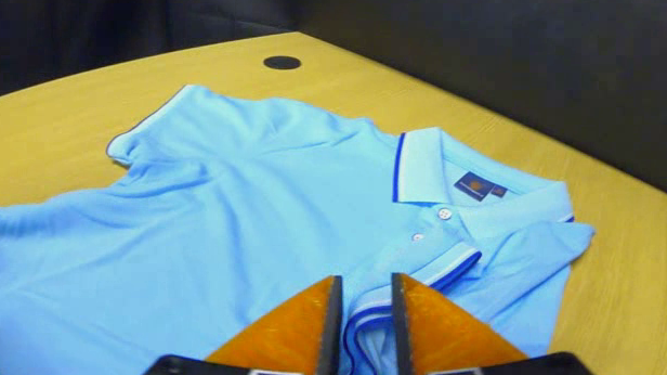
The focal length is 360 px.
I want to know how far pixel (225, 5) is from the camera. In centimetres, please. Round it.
The depth is 57 cm.
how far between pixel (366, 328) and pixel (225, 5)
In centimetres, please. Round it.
It comes to 67 cm.
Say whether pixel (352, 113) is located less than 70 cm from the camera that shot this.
Yes.
